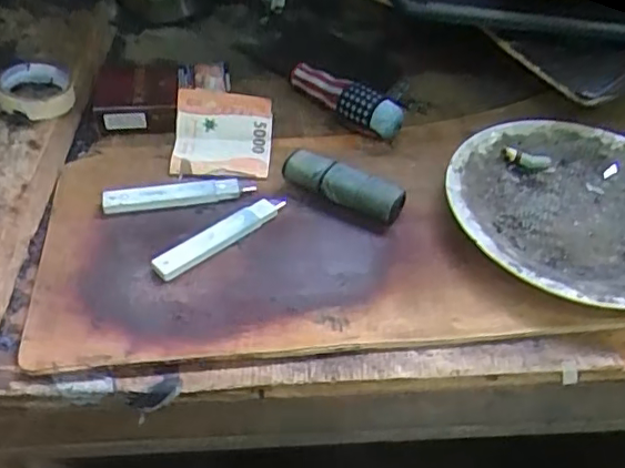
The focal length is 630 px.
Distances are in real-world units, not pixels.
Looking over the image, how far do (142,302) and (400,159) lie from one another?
8.29 inches

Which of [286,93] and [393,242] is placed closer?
[393,242]

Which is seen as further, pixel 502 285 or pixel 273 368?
pixel 502 285

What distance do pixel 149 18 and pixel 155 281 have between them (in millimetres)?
318

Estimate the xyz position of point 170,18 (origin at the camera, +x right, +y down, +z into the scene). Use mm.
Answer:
(-126, -192, 571)

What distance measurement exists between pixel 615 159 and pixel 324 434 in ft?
0.926

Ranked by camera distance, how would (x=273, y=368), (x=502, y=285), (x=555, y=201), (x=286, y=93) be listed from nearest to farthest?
(x=273, y=368) → (x=502, y=285) → (x=555, y=201) → (x=286, y=93)

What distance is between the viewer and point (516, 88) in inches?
20.99

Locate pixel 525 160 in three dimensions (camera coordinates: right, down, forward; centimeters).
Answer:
(15.1, -5.2, 44.1)

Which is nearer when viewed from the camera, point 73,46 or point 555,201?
point 555,201

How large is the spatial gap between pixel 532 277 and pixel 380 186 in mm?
109

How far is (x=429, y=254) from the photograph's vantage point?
39.3cm

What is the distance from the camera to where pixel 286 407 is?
0.368 meters

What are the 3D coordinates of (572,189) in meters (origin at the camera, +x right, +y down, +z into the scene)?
(0.180, -0.031, 0.430)

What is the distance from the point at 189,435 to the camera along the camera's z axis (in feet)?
1.257

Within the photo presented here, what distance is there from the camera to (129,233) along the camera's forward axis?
390mm

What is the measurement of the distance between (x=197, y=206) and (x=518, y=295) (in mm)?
205

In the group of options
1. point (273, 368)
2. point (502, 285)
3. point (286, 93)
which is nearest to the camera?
point (273, 368)

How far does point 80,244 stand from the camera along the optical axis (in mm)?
386

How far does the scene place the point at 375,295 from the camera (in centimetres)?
36.7

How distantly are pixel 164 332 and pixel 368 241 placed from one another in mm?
136

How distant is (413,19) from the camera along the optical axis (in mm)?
521

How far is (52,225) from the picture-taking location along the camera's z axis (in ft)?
1.289
